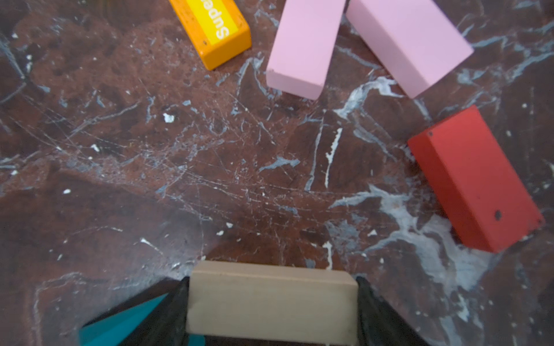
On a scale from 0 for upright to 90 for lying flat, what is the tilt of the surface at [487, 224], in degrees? 88
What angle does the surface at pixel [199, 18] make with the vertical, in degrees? 89
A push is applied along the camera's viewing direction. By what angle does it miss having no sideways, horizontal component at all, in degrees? 6
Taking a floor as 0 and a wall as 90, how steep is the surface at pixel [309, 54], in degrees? 1
